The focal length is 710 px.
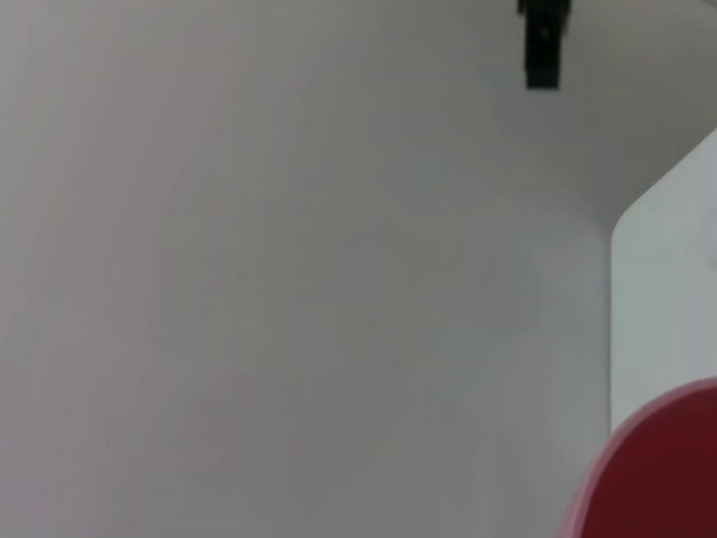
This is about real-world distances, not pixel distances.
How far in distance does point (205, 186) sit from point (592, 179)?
0.404 m

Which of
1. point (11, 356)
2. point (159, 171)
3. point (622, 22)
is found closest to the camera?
point (11, 356)

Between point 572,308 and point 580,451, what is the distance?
0.433ft

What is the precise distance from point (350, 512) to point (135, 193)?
262mm

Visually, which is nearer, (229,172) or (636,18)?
(229,172)

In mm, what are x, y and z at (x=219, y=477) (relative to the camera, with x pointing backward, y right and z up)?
(-423, -82, -124)

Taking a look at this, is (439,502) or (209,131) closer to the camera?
(439,502)

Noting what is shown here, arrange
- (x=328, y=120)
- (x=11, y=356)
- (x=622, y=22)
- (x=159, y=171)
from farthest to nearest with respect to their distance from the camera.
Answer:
(x=622, y=22) > (x=328, y=120) > (x=159, y=171) > (x=11, y=356)

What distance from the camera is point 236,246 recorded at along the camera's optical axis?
515 mm

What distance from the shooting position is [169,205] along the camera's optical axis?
51.1 centimetres

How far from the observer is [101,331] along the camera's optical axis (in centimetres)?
44.3

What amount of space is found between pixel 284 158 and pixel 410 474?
0.266 metres

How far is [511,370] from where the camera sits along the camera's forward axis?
557 mm

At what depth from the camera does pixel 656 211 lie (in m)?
0.641

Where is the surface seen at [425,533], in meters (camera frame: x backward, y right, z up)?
(-0.457, 0.043, -0.169)

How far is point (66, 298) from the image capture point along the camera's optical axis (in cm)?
44.6

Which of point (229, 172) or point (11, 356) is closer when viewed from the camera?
point (11, 356)

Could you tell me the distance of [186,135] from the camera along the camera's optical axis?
0.552 m

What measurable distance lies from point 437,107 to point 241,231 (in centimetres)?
26.0

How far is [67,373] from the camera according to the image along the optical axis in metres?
0.420

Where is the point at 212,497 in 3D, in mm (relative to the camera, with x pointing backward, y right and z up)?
(-415, -85, -133)

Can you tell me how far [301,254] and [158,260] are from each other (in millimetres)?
105

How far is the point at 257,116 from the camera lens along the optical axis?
58.9cm
